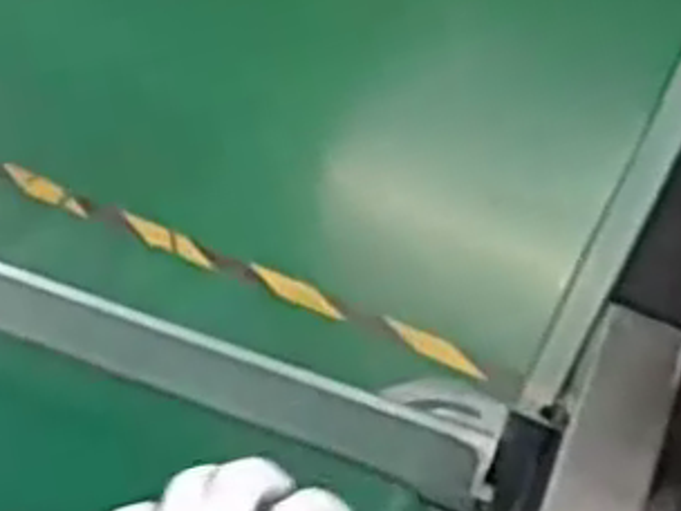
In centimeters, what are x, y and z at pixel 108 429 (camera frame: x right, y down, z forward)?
(-11.9, 9.0, 67.0)

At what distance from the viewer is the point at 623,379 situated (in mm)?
657

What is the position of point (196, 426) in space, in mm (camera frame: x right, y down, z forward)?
(-75, 89, 678)

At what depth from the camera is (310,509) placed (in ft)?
1.749

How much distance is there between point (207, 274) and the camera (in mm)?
2138

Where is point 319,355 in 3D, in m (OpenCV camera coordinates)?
(-0.034, 0.152, 2.026)

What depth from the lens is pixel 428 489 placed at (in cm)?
69.7

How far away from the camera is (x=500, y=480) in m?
0.707

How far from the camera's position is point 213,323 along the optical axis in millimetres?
2044

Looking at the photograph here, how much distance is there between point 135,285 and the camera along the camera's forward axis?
2082 millimetres

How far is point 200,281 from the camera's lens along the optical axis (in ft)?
6.940

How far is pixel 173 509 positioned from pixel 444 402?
22.3 cm

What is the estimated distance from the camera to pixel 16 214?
7.139ft

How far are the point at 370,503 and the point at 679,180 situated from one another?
220 millimetres

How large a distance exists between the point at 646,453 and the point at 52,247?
62.73 inches
